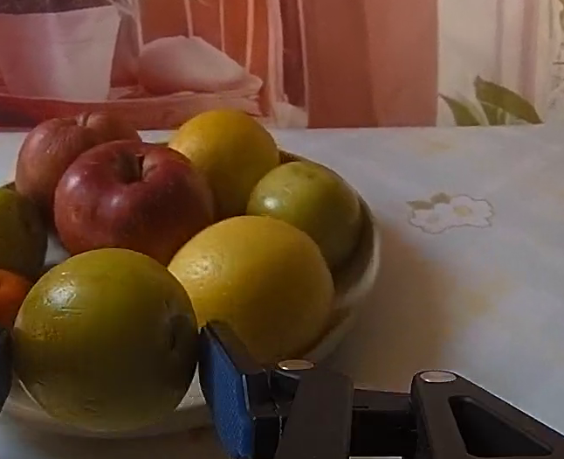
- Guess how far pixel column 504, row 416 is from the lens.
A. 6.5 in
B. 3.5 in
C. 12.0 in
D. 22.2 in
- B
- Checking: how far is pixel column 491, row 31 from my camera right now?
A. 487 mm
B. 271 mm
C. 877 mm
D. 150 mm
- A
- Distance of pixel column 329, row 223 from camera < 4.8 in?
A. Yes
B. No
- B
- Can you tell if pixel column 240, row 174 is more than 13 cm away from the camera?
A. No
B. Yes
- B
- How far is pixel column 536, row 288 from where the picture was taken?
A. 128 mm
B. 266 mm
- B
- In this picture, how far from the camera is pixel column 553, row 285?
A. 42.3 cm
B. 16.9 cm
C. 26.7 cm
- C
